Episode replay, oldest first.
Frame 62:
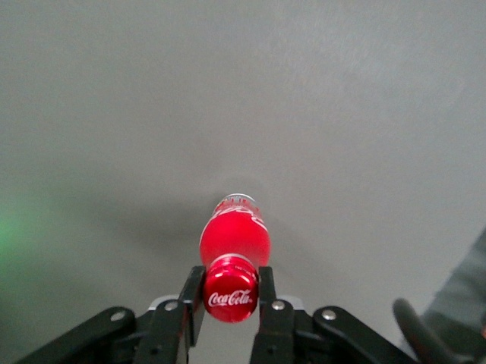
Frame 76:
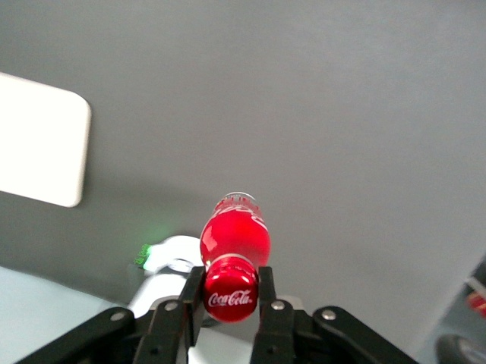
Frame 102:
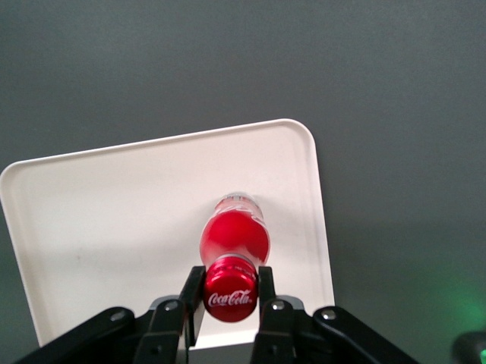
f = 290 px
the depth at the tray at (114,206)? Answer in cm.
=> About 35.0 cm.
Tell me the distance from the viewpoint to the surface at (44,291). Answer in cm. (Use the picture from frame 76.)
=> It's 75.5 cm away.
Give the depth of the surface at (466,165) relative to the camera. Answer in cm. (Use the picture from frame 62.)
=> Approximately 36.7 cm.
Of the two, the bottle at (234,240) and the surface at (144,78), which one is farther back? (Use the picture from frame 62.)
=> Farther: the surface at (144,78)
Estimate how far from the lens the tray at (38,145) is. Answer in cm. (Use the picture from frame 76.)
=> The tray at (38,145) sits about 67.2 cm away.
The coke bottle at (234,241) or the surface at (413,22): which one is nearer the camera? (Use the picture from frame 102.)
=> That would be the coke bottle at (234,241).
